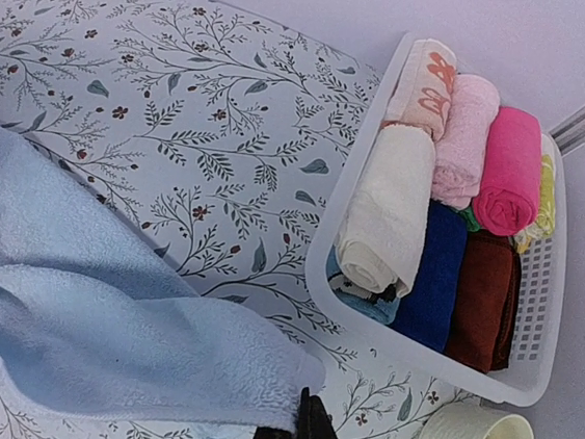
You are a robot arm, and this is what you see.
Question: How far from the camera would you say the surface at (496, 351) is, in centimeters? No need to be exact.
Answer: 28

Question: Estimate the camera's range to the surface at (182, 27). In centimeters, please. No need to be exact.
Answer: 39

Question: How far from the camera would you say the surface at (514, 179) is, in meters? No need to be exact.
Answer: 0.28

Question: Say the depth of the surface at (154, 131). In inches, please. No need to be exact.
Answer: 13

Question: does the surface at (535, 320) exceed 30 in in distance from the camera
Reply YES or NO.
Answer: NO

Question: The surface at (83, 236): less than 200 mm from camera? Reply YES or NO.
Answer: NO

